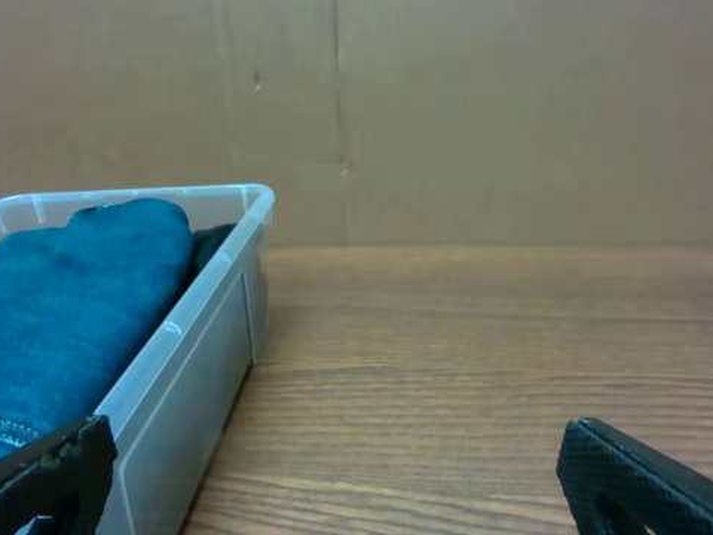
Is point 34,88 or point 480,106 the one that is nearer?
point 480,106

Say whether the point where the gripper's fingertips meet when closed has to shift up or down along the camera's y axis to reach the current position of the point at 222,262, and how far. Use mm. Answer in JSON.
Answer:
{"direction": "up", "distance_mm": 38}

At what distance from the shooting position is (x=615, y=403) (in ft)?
1.180

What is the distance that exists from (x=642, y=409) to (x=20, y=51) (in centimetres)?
77.9

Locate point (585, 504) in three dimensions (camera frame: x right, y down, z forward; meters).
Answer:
(0.041, 0.043, 0.088)

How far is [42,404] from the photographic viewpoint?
0.705 ft

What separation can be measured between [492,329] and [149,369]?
32.8cm

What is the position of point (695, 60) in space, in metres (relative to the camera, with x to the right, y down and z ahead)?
(0.357, -0.218, 0.517)

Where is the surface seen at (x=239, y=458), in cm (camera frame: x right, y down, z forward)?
(-8.0, 13.1, 32.8)

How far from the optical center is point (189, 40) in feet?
1.856

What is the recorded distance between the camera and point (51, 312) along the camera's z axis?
275mm

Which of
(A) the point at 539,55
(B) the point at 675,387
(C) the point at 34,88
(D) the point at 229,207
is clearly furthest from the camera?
(C) the point at 34,88

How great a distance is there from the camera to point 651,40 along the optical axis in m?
0.514

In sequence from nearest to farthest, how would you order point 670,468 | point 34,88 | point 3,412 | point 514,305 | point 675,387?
point 670,468 → point 3,412 → point 675,387 → point 514,305 → point 34,88

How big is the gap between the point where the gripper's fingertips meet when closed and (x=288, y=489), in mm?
238

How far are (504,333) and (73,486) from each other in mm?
410

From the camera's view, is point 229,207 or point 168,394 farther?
point 229,207

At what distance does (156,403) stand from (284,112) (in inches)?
17.56

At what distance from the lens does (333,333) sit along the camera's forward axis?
0.460 metres

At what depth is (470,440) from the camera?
335 millimetres

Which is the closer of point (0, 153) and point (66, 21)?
point (66, 21)

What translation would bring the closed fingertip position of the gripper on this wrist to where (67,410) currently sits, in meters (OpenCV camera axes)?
(-0.132, 0.033, 0.126)

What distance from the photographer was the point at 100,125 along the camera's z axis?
0.623 metres

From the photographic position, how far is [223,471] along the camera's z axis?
31.8 cm

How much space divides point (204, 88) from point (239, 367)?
0.375 meters

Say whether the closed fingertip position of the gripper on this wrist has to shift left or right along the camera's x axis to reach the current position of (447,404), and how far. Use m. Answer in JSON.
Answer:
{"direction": "right", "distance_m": 0.073}

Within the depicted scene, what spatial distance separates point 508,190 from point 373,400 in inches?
13.50
